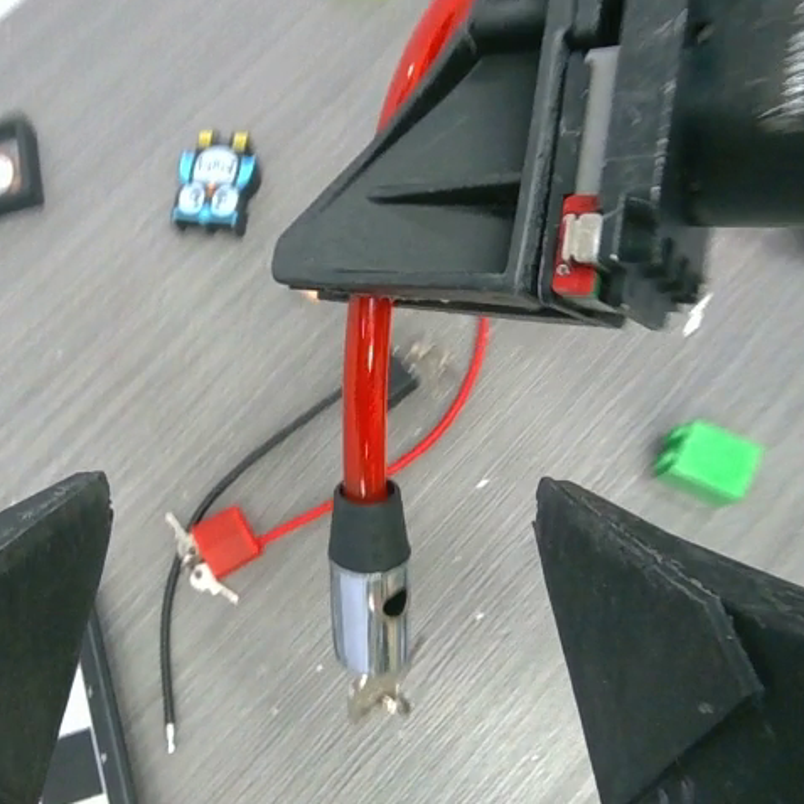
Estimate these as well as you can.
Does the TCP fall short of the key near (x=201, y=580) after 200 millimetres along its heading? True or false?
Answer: False.
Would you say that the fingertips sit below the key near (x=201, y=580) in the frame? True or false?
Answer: False.
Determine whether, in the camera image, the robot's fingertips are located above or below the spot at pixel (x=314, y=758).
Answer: In the camera image, the robot's fingertips are above the spot at pixel (x=314, y=758).
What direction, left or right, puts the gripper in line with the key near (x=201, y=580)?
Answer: My answer: left.
